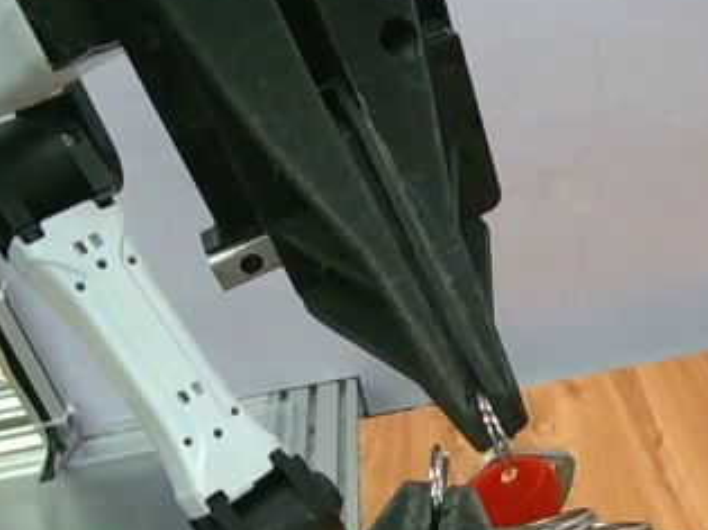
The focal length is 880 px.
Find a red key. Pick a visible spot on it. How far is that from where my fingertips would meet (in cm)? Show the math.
Where the fingertips would meet: at (438, 507), depth ≈ 14.9 cm
Red key: at (520, 488), depth ≈ 16.8 cm
Forward = object depth − fingertip depth = 16.8 − 14.9 = 1.9 cm
Right of the fingertips ≈ 1.5 cm
Down from the fingertips ≈ -0.1 cm
Total distance = √(forward² + right² + down²) = √(1.9² + 1.5² + (-0.1)²) = 2.4 cm
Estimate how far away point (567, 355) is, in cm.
87.9
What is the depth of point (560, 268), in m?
0.840
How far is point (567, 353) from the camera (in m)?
0.879
